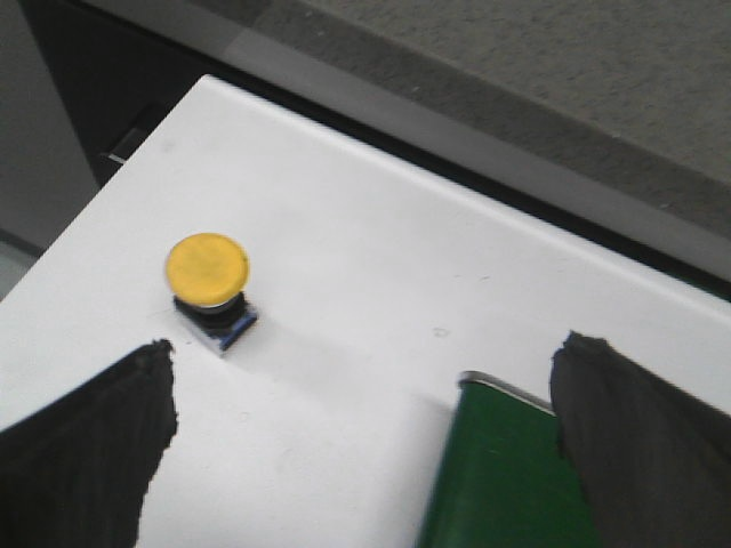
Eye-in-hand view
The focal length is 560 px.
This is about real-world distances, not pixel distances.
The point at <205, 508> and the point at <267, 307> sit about 11 centimetres from each other.
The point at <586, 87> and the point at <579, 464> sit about 29 centimetres from each other.
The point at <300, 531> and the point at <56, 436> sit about 24 centimetres from each other.
